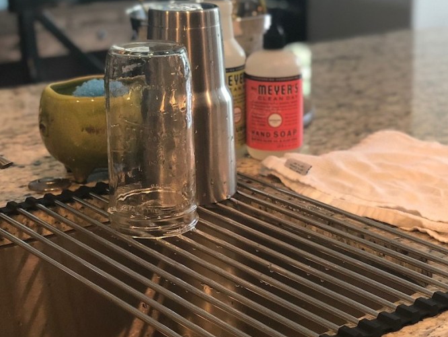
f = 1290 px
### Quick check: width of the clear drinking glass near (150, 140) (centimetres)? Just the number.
8.6

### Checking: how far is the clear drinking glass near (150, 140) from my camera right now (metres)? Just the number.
1.338

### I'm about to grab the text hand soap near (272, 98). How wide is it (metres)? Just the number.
0.066

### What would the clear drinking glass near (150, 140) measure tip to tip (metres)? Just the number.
0.203

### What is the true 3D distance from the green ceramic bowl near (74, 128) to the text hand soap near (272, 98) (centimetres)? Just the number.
23.5

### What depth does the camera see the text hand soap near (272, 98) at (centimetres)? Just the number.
151.1

